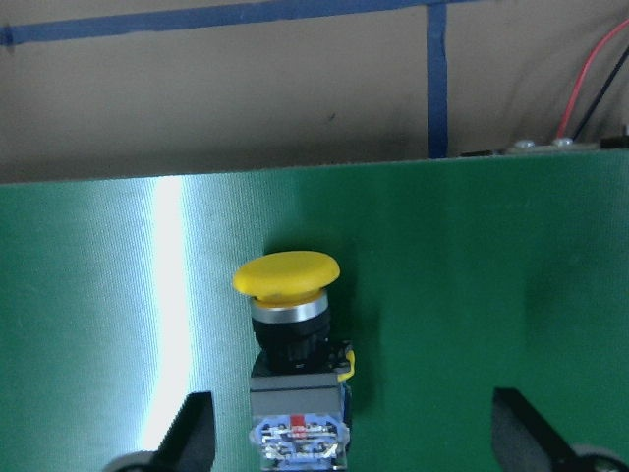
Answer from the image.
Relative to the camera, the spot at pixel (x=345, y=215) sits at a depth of 18.2 centimetres.
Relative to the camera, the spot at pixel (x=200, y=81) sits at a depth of 24.9 centimetres.
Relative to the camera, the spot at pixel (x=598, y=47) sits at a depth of 22.6 centimetres.
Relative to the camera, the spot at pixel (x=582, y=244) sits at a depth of 17.5 centimetres.
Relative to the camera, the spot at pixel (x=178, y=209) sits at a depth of 18.8 centimetres.
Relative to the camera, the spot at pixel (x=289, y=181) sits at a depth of 18.2 centimetres.
